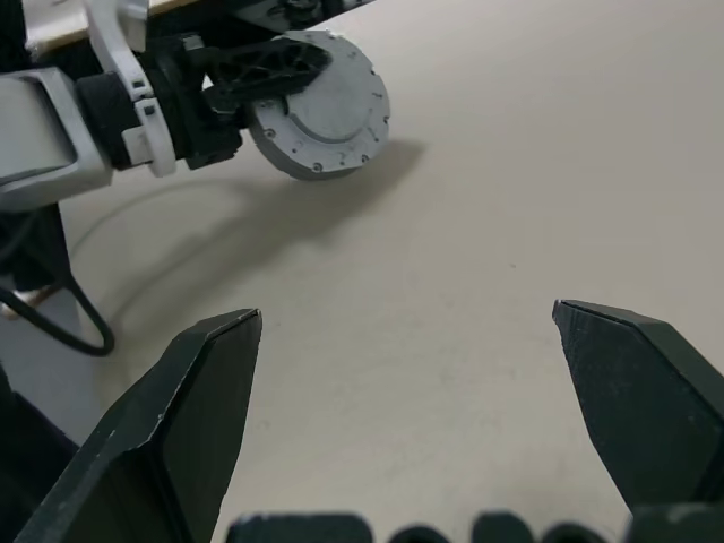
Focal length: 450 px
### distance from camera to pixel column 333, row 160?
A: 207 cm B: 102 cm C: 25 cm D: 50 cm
C

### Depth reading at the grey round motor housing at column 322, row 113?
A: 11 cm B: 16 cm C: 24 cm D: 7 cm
C

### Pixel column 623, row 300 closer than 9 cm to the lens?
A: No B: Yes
A

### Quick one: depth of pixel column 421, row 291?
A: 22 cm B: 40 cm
A

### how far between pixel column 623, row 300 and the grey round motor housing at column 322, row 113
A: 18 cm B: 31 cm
A

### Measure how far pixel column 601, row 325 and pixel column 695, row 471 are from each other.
3 cm

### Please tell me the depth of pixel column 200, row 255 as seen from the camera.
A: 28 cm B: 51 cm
A

